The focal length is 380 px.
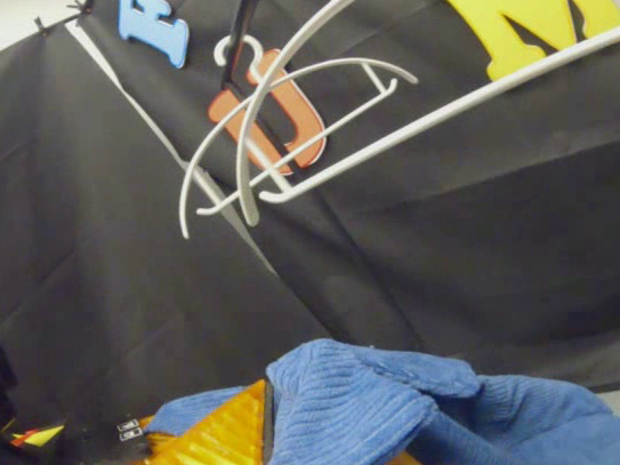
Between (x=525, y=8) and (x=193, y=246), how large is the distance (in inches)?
39.00

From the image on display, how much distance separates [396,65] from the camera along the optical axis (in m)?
0.589

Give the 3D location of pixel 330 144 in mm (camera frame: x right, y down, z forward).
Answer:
(45, -206, 742)

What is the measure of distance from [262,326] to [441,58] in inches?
36.17

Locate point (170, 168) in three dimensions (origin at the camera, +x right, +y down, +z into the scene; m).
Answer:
(-0.363, -0.193, 0.904)

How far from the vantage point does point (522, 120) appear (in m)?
0.531

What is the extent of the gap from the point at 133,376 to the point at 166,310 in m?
0.267

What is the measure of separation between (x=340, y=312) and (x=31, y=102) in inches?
47.32

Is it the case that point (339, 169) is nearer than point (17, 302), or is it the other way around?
point (339, 169)

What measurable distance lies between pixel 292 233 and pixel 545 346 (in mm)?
740

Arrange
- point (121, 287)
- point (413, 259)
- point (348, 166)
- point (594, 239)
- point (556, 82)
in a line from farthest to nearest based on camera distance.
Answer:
point (121, 287), point (413, 259), point (594, 239), point (556, 82), point (348, 166)

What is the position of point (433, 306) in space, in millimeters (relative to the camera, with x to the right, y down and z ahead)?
(295, 197, 824)

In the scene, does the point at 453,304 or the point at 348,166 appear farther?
the point at 453,304

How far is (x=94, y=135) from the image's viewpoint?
0.882 meters

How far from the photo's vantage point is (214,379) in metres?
1.078

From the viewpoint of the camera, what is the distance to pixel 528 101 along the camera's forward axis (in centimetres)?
50.6

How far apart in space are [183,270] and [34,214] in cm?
53.0

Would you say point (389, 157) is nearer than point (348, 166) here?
No

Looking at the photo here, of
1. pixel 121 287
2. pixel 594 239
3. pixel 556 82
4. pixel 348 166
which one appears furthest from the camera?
pixel 121 287

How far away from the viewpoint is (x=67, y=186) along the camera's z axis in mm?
1001

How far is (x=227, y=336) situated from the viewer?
3.731 feet

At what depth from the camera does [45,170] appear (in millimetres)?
952

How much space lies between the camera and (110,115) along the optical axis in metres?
0.862
